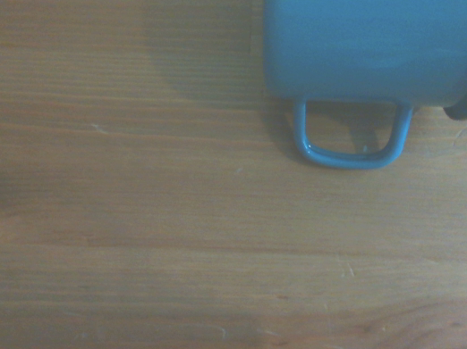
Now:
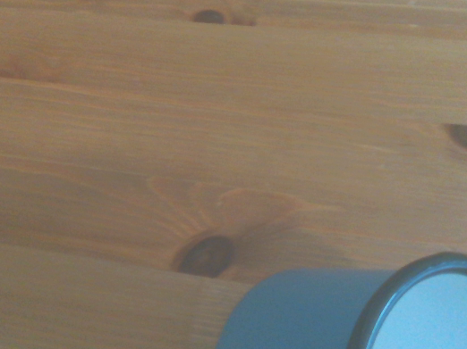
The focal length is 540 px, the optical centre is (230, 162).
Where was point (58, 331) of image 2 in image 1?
[112, 31]
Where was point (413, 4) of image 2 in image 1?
out of view
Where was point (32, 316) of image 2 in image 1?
[81, 20]
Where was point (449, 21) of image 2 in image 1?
out of view
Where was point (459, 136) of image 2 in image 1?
out of view
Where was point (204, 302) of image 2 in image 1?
out of view
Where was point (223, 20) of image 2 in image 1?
out of view
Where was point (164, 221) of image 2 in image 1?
out of view
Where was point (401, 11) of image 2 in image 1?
out of view
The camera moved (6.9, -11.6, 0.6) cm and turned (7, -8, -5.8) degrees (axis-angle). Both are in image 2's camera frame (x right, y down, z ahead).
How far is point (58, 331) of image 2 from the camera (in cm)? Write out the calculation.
Match in image 1: (112, 31)
Lens distortion: small
Corrected for the turn = (112, 31) rotated by (-7, 8, 5.8) degrees = (201, 94)
Shift in y = 94 - 331 = -237 px
Pixels from centre = 94 - 162 = -68 px
Depth = (focal length × move down - pixels from centre × move ahead) / shift = (540 × (-11.6) - (-68) × 0.6) / (-237) = (-6264 - (-40.8)) / (-237) = -6223.2 / (-237) = 26.3 cm
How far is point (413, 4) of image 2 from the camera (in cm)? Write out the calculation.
Match in image 1: out of view, so can't triangulate
Estimated depth ≈ 29.3 cm
